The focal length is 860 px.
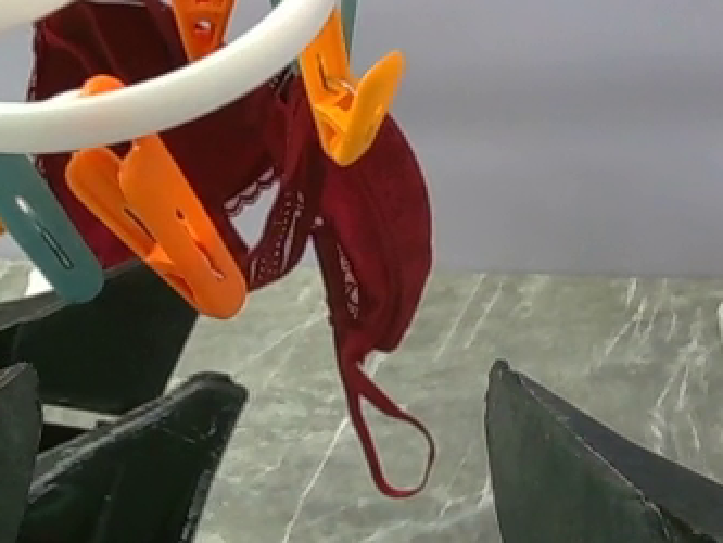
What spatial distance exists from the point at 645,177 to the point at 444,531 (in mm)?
280

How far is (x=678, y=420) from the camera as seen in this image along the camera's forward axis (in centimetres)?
59.8

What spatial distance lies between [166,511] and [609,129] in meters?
0.455

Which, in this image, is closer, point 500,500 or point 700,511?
point 700,511

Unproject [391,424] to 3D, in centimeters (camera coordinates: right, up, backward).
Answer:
(2.2, -11.4, -64.0)

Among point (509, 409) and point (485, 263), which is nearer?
point (509, 409)

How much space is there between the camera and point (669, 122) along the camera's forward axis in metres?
0.570

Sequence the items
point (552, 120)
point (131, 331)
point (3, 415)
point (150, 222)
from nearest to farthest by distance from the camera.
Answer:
point (3, 415)
point (150, 222)
point (131, 331)
point (552, 120)

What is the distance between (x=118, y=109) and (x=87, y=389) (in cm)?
11.7

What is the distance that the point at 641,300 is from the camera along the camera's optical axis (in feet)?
2.185

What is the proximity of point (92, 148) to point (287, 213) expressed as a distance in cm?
12.7

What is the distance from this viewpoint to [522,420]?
12.8 centimetres

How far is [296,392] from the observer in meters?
0.676

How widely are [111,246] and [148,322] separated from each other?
0.085 feet

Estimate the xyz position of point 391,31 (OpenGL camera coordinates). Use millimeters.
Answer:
(19, 157, -564)

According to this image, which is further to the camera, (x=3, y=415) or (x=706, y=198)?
(x=706, y=198)

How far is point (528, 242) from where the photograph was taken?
2.238 ft

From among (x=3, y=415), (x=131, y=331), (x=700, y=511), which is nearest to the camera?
(x=700, y=511)

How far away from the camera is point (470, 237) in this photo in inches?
27.25

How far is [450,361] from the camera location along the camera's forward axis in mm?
666

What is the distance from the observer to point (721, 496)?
0.094 meters

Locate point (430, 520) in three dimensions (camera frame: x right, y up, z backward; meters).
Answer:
(0.047, -0.170, -0.587)

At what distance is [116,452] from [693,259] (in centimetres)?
55.2
